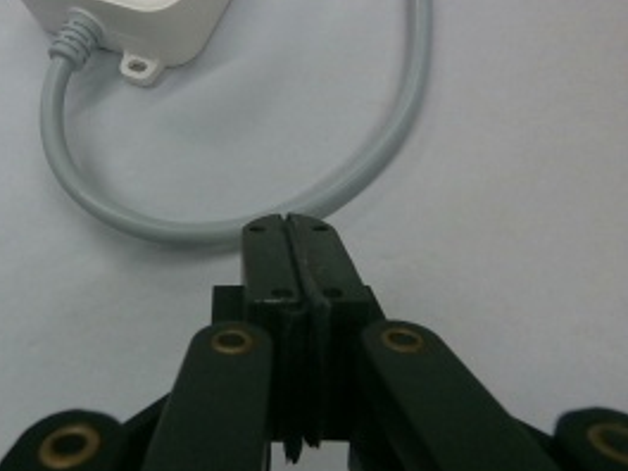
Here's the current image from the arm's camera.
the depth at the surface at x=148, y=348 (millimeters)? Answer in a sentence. That's 142 mm.
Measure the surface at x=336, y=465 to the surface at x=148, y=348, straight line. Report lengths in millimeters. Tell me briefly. roughly 59 mm
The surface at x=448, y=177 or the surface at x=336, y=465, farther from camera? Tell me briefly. The surface at x=448, y=177, I'd say.
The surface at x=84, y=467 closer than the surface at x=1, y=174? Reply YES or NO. YES
